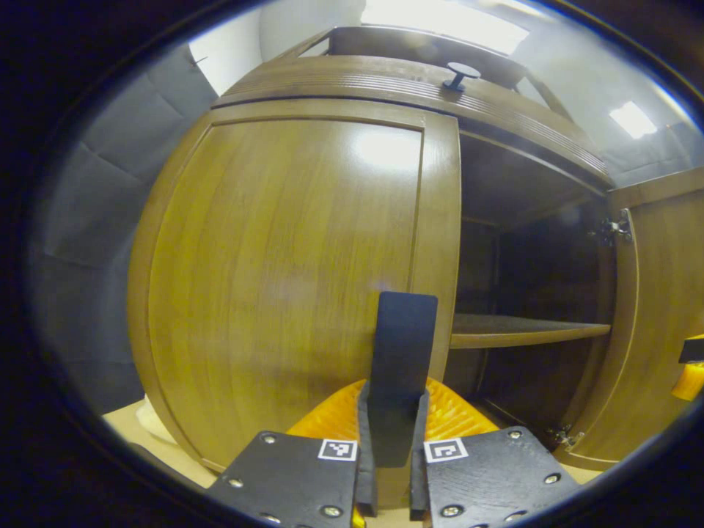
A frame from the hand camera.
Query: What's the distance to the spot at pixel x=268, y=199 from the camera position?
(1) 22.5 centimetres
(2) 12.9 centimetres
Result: (2) 12.9 centimetres
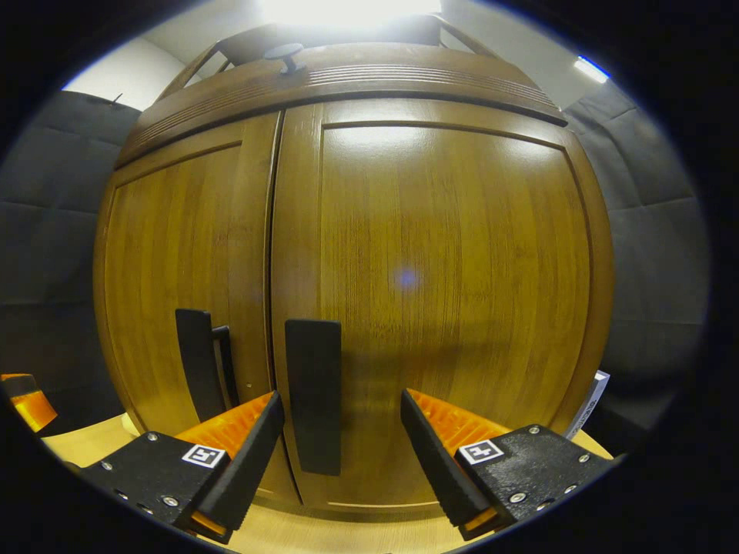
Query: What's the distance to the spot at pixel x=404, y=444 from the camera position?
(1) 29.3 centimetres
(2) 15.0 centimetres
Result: (2) 15.0 centimetres
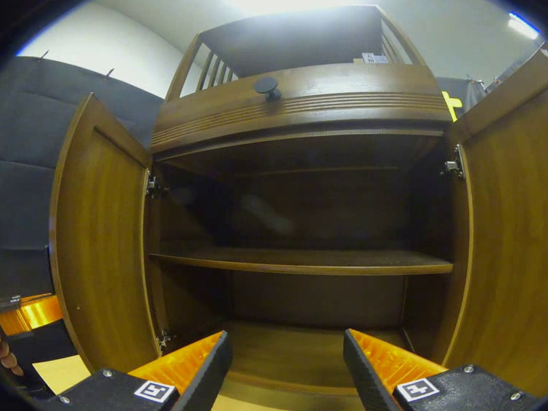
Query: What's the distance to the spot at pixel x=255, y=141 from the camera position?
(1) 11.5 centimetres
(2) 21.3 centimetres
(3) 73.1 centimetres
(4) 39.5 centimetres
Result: (4) 39.5 centimetres
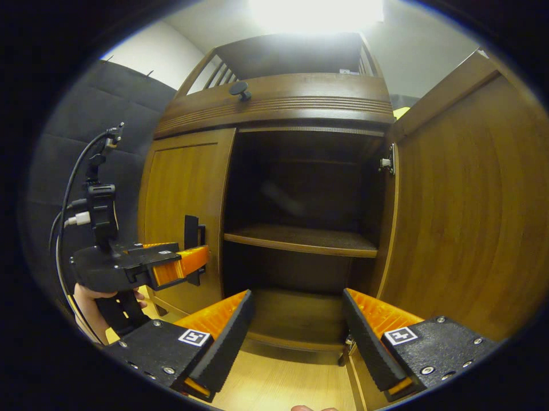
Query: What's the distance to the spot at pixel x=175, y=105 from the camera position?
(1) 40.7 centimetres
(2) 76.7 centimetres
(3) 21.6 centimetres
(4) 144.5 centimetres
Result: (1) 40.7 centimetres
